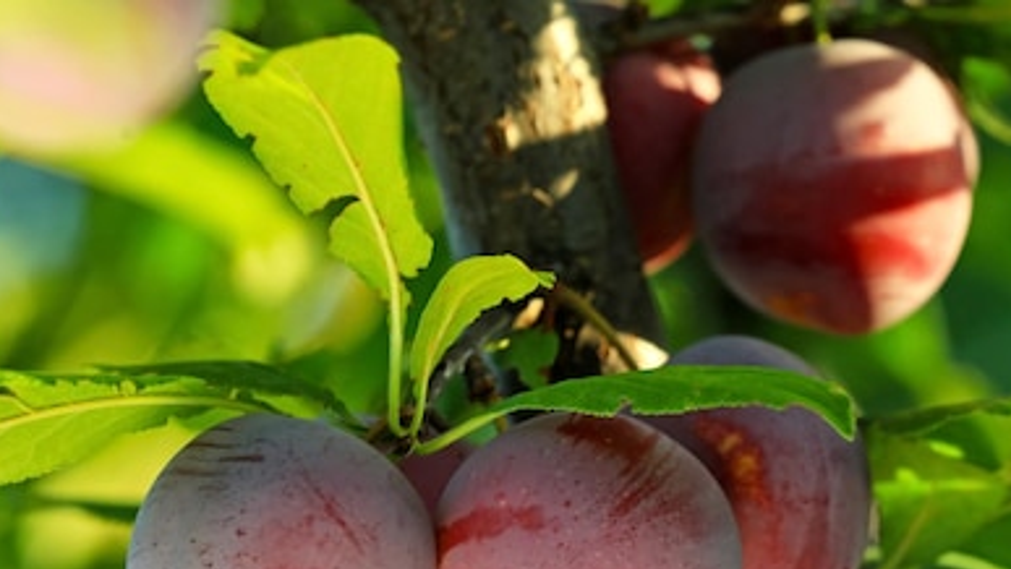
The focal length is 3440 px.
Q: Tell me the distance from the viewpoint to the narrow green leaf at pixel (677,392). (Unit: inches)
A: From the lens, the narrow green leaf at pixel (677,392) is about 18.8 inches away.
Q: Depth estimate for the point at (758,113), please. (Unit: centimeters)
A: Seen from the camera, the point at (758,113) lies at a depth of 60.1 centimeters.
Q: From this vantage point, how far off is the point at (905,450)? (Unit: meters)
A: The z-distance from the camera to the point at (905,450) is 0.578 meters.
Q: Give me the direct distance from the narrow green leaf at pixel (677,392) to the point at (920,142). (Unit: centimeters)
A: The distance separating the narrow green leaf at pixel (677,392) and the point at (920,142) is roughly 14.5 centimeters.
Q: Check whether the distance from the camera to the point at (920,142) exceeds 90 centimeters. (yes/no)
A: No.
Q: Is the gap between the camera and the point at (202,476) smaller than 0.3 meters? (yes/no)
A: No.
